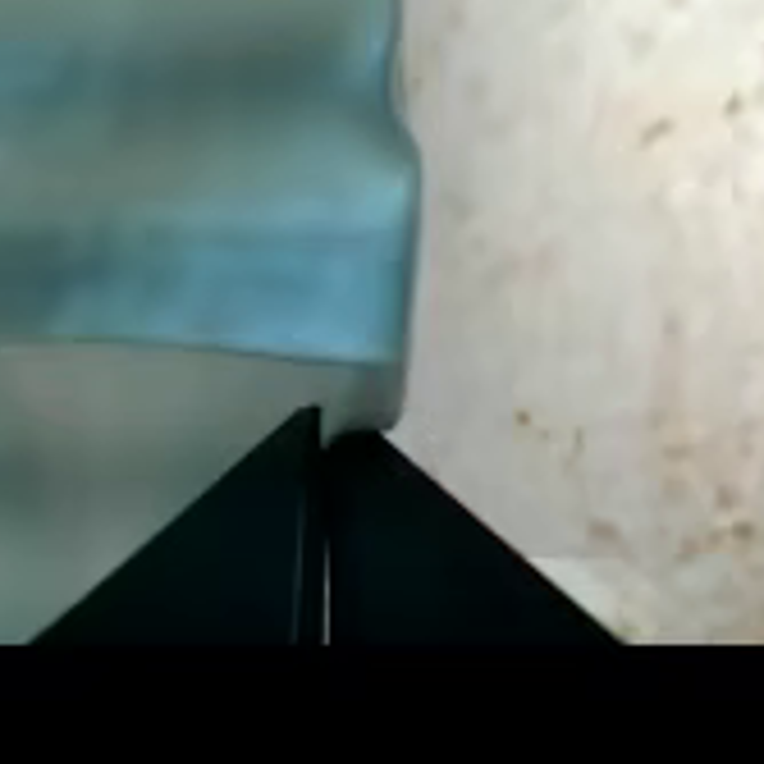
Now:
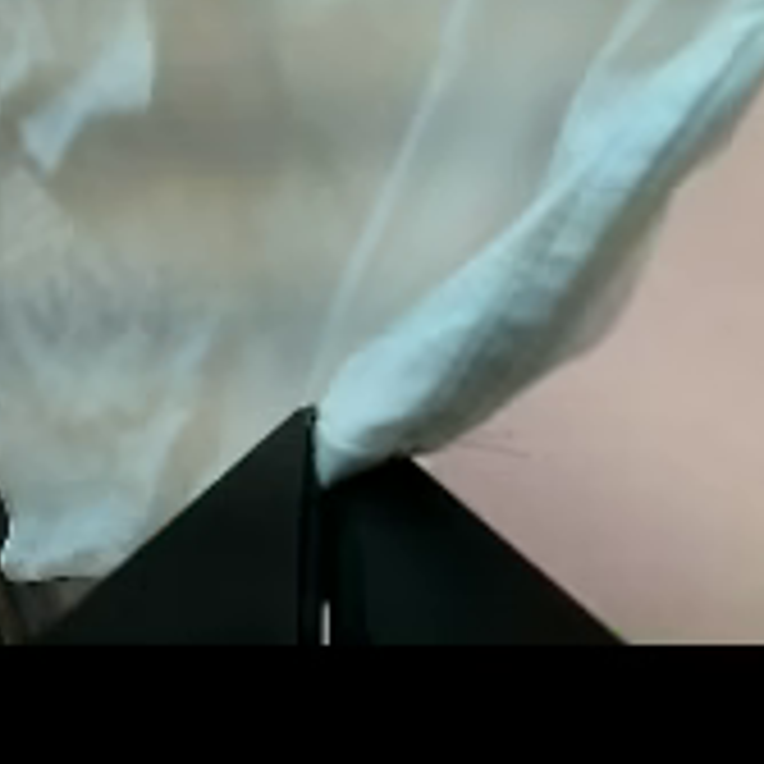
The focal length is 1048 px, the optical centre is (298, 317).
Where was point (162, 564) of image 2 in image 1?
on the gripper
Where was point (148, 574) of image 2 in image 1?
on the gripper
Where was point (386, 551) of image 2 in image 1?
on the gripper
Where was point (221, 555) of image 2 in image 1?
on the gripper
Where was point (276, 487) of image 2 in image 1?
on the gripper
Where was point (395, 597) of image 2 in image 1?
on the gripper
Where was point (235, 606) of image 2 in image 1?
on the gripper
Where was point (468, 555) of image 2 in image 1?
on the gripper
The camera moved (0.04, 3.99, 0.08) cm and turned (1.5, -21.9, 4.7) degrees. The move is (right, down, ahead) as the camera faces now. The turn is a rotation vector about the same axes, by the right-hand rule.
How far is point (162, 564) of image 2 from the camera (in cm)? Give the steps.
Match in image 1: it moves with the camera, so can't triangulate
Depth ≈ 11.2 cm
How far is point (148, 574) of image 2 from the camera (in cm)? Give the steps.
Match in image 1: it moves with the camera, so can't triangulate
Depth ≈ 10.9 cm
